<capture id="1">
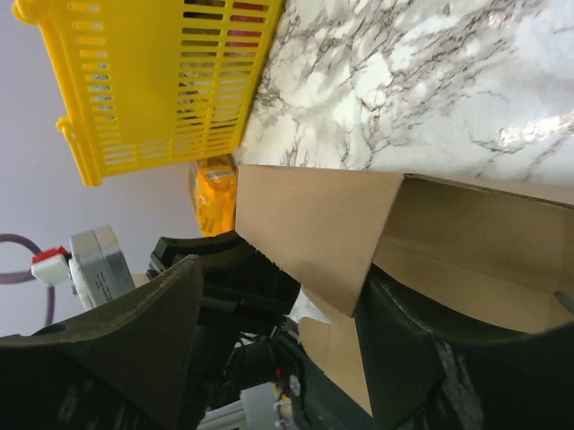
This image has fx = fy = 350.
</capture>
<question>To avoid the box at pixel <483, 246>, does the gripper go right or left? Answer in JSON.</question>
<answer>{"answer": "left"}</answer>
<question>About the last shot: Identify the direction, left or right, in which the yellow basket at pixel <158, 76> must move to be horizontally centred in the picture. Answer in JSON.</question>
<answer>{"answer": "right"}</answer>
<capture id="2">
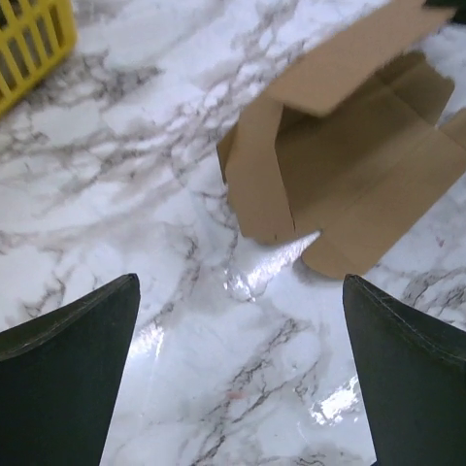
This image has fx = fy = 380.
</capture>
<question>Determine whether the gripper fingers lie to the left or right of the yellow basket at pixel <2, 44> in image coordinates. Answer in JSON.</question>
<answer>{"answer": "right"}</answer>
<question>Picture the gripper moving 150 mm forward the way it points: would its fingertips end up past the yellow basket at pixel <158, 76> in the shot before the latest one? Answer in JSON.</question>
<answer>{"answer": false}</answer>
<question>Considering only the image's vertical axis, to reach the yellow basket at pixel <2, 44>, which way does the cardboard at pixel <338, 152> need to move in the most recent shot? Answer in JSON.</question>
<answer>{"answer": "up"}</answer>
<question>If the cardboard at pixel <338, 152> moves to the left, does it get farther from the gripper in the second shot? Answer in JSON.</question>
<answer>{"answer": false}</answer>
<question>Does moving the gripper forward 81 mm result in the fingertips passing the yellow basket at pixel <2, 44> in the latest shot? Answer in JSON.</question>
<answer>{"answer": false}</answer>
